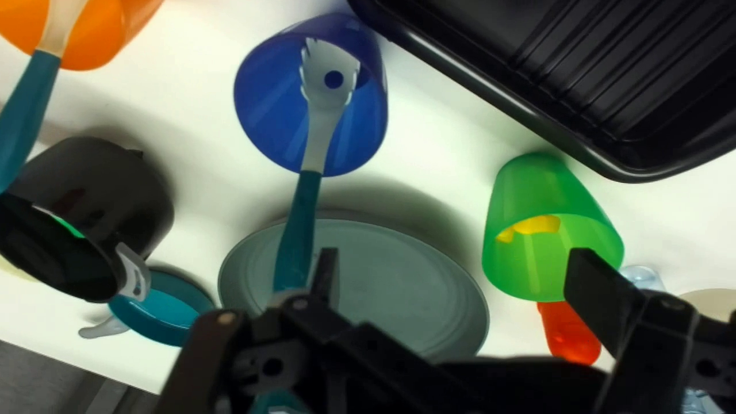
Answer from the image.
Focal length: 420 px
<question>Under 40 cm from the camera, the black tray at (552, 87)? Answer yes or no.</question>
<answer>Yes.</answer>
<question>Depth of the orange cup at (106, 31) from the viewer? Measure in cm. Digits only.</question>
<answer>20.6</answer>
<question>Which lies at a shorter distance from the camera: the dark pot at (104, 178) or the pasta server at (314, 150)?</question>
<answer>pasta server</answer>
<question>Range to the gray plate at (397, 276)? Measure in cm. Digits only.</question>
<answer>39.4</answer>
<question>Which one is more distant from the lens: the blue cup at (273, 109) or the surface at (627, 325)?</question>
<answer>blue cup at (273, 109)</answer>
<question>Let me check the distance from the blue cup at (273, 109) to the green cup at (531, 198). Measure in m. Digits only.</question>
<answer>0.155</answer>
